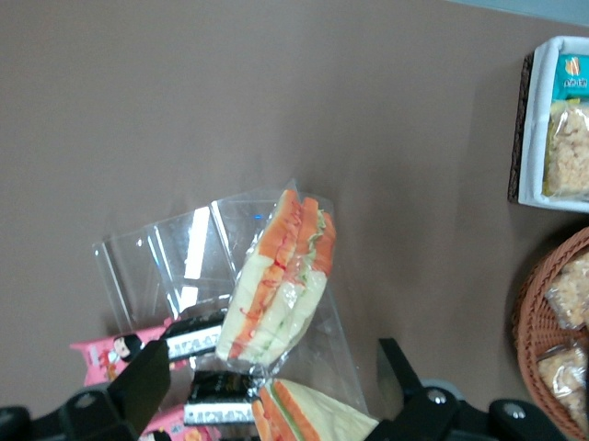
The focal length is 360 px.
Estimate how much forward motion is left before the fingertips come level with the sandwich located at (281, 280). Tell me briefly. Approximately 5.5 cm.
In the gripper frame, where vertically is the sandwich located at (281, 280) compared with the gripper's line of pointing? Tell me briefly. Jog 1.1 cm up.
